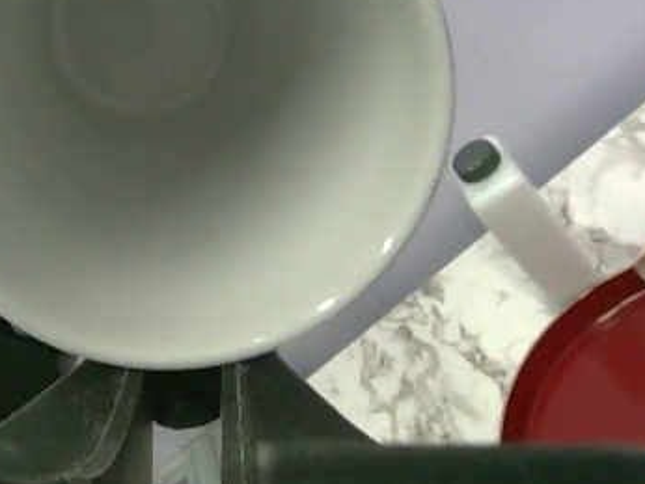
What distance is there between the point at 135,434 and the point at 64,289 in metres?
0.024

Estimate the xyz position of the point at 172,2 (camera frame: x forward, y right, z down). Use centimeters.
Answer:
(13.8, -2.9, -4.7)

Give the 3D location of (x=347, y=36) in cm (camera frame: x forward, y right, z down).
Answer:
(11.2, 0.4, -3.1)

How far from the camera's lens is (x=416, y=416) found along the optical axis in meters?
0.706

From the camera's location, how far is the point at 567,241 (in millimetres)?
612

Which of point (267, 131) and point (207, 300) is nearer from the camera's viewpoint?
point (207, 300)

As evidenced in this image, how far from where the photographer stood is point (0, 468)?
65 millimetres

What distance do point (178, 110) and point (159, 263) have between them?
0.151 ft

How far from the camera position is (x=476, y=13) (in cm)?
72.4

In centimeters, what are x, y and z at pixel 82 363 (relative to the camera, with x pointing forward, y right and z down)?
(10.2, -3.4, 1.8)

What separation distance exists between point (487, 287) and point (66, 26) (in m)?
0.663

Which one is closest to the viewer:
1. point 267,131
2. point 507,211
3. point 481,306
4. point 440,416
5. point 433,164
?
point 433,164

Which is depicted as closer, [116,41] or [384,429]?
[116,41]

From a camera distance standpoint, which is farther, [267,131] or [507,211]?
[507,211]

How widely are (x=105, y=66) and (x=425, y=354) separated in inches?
25.25

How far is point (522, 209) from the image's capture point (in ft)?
1.917

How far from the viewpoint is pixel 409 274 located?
833 mm

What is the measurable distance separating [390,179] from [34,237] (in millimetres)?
52

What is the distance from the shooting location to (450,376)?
71.1 cm

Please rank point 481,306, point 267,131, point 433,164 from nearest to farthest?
point 433,164
point 267,131
point 481,306

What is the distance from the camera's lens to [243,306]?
0.106 meters

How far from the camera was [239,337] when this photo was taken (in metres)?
0.101

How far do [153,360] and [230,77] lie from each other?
69 millimetres
